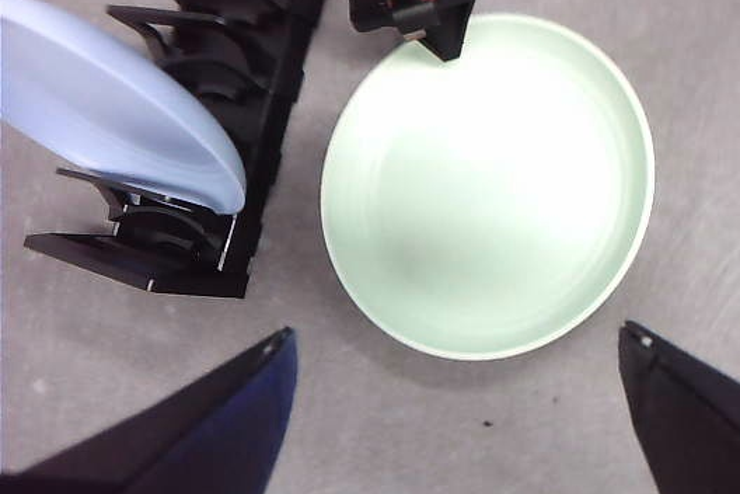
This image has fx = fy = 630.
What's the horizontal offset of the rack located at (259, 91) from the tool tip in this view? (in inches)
5.4 to the left
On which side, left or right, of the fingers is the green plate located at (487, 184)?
right
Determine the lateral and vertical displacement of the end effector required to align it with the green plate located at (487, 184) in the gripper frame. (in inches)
0.7 to the right, then 1.7 down
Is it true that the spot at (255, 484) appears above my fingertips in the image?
no
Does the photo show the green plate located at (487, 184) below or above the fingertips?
above
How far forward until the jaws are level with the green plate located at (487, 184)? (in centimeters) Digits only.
25.2
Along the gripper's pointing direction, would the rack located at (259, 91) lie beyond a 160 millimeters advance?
yes
